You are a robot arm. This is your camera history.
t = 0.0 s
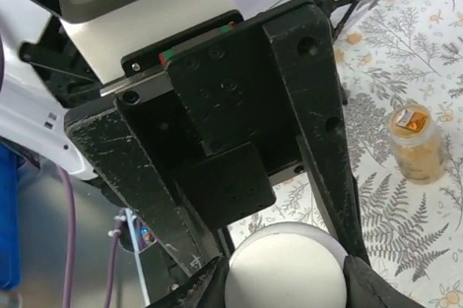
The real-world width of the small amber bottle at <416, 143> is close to 4.9 cm.
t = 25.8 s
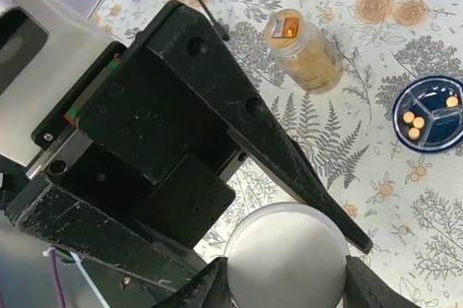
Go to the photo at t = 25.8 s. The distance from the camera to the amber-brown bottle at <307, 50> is 38.7 cm.
